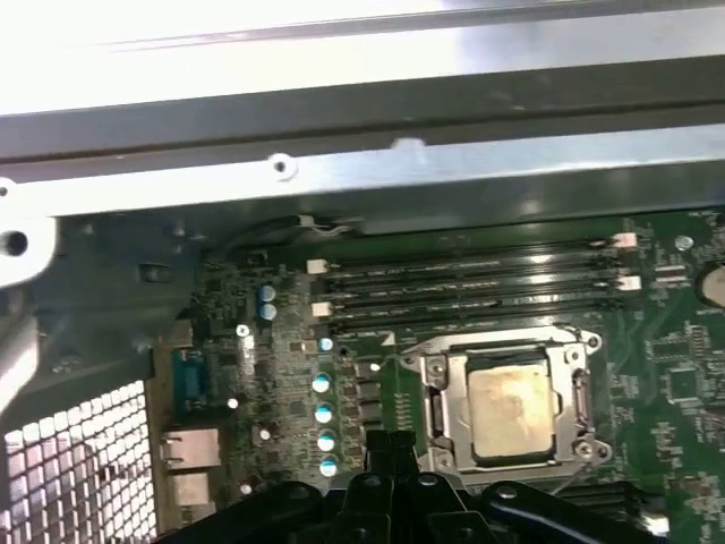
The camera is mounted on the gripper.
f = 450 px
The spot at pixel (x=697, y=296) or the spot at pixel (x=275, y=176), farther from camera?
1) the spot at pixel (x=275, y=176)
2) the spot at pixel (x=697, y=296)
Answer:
2
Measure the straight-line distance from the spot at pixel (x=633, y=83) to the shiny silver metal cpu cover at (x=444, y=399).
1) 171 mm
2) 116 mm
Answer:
1
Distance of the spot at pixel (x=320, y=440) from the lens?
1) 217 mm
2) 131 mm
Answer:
1
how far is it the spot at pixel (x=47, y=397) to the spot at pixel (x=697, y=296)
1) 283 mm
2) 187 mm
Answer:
1
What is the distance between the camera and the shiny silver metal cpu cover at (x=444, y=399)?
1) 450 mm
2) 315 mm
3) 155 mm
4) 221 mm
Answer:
4
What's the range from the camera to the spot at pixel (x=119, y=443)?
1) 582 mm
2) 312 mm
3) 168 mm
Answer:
3
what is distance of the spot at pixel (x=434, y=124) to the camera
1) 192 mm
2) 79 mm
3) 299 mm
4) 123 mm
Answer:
2
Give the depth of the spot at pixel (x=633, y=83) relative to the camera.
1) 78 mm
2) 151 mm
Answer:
1
